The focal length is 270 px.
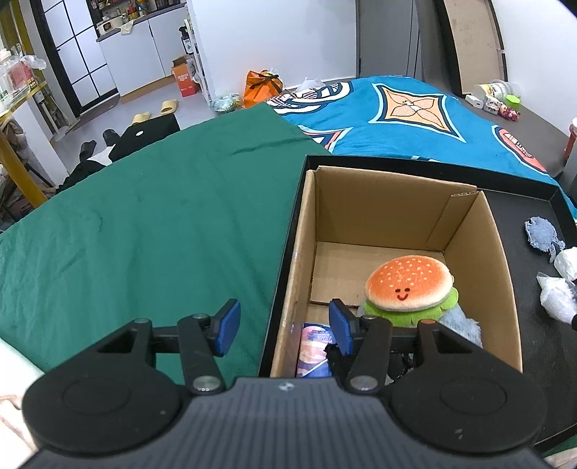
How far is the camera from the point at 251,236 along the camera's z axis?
30.0 cm

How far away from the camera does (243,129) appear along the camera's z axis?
442 mm

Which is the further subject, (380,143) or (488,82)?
(488,82)

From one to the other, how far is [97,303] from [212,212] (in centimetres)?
19.4

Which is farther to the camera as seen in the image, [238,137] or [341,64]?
[341,64]

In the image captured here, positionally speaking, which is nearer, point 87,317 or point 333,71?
point 87,317

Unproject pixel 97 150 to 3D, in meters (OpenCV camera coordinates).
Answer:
(-1.286, -0.611, 1.447)

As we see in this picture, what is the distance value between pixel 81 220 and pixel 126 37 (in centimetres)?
219.0

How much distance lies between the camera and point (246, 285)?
0.862 feet

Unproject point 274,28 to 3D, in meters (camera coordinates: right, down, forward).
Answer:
(-0.051, -1.065, 1.044)

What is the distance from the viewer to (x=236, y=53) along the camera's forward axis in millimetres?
1097

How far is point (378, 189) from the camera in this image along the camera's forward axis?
199mm

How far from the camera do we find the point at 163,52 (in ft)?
5.554

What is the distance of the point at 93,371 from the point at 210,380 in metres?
0.034

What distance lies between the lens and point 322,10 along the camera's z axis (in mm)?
1017

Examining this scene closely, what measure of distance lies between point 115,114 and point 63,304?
2.226 meters

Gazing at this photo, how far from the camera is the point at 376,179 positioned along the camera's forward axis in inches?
7.56

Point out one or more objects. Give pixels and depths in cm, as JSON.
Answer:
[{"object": "fluffy pale blue toy", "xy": [465, 320], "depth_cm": 13.9}, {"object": "green cloth", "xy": [144, 223], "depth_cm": 33.9}, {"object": "printed packet", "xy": [316, 349], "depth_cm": 17.5}, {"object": "box", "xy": [299, 252], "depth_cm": 15.6}, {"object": "burger plush", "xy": [411, 285], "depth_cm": 13.9}]
